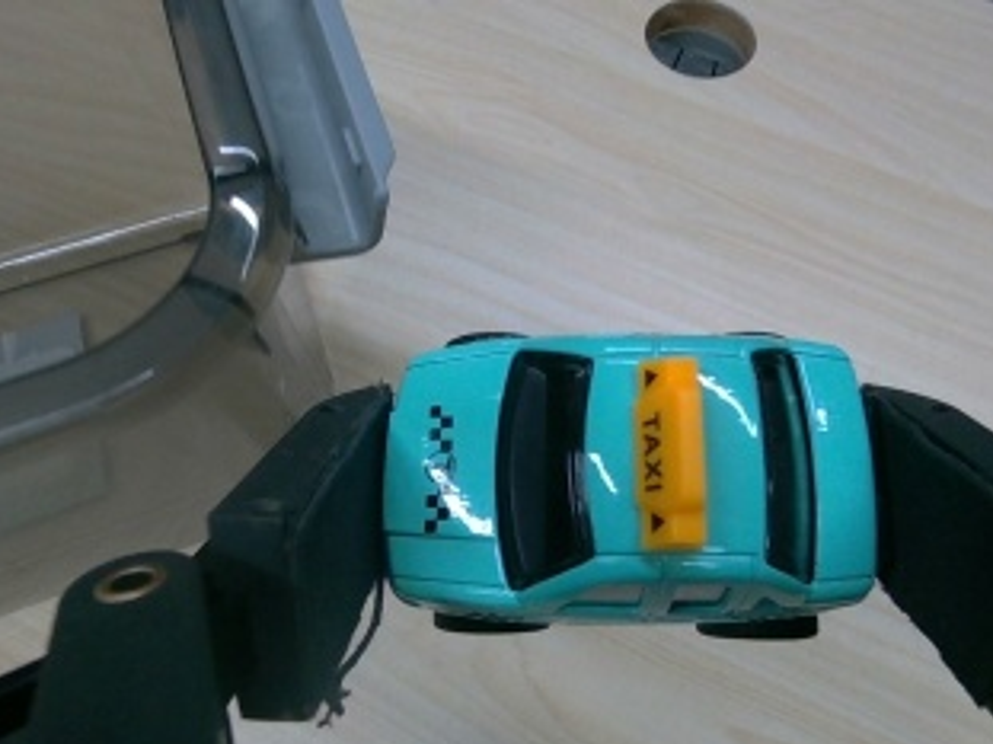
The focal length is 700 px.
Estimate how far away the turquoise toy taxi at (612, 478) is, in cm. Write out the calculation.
Actual size ≈ 5.4 cm
Edge pixels: (387, 478), (873, 478)
Size in pixels = 873 − 387 = 486 px
Depth = focal length × actual size / size in pixels = 700 × 5.4 / 486 = 7.8 cm
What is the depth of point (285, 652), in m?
0.062
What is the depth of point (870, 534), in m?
0.076
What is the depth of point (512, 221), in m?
0.269
